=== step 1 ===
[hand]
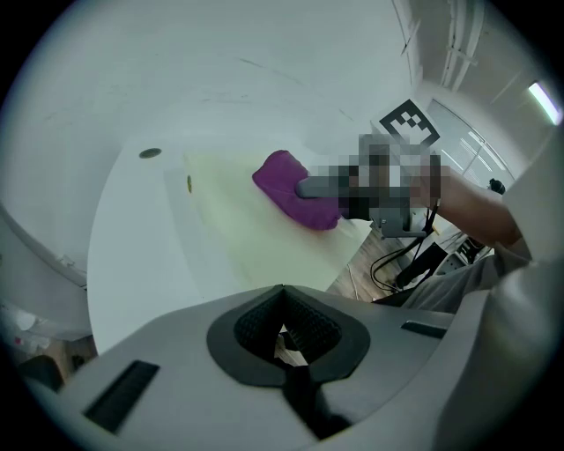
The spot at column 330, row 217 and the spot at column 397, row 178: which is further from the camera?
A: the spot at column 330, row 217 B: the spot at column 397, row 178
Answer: A
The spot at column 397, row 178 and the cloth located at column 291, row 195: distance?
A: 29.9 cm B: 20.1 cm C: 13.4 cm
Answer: C
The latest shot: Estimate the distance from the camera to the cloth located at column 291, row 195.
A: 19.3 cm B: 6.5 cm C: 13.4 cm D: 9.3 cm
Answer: A
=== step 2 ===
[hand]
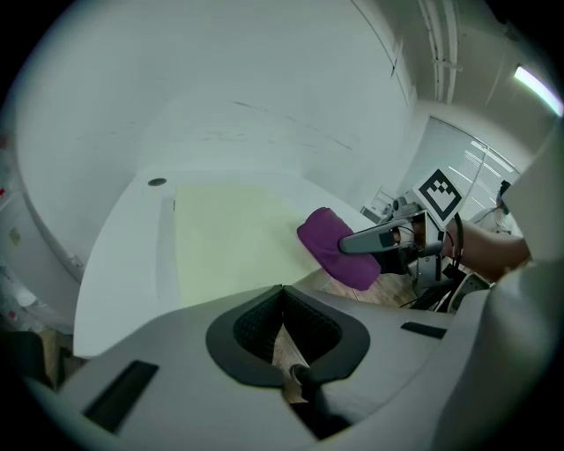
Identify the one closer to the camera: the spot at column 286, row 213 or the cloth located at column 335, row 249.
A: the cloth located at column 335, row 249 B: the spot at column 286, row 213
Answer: A
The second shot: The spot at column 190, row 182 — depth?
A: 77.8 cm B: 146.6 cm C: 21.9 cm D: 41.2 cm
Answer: D
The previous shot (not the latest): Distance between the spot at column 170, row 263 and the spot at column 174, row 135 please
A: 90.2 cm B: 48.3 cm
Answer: B
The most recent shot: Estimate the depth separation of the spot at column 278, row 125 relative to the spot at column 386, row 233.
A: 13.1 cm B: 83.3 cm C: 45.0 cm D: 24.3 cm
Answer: C
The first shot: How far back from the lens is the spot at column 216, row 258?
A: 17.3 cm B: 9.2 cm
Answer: A
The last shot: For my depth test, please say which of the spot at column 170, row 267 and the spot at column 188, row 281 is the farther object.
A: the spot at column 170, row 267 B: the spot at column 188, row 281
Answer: A
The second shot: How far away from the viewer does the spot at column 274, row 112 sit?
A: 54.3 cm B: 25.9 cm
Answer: A
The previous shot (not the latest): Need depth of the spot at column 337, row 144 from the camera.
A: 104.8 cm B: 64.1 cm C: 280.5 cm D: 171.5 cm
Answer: A
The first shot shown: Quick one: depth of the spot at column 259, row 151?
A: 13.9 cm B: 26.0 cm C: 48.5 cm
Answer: C
